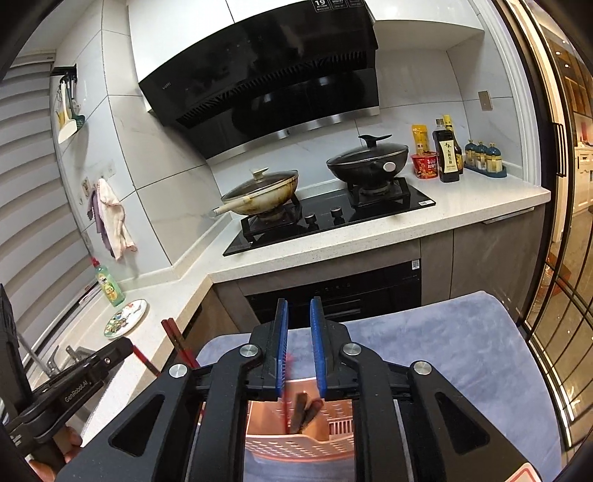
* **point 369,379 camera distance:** 0.060 meters
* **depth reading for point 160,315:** 0.564 meters
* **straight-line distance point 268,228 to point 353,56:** 0.754 meters
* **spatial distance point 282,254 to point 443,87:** 1.191 meters
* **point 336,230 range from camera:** 0.703 meters
